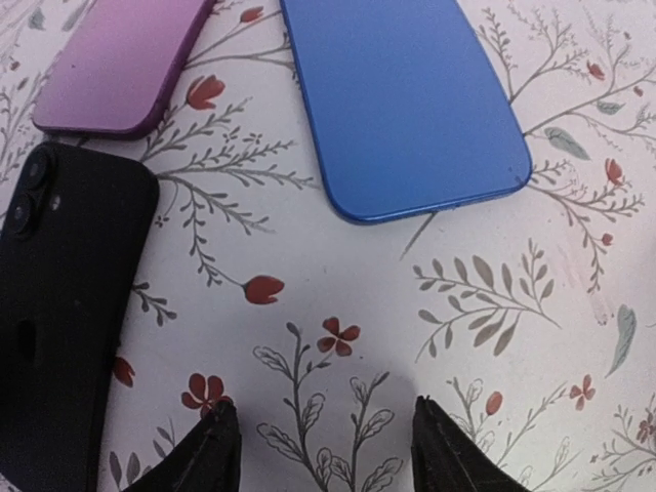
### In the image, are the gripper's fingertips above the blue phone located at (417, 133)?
No

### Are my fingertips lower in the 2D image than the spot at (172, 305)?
Yes

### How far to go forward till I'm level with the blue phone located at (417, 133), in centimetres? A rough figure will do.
5 cm

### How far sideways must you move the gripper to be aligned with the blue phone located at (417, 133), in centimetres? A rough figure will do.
Right 3 cm

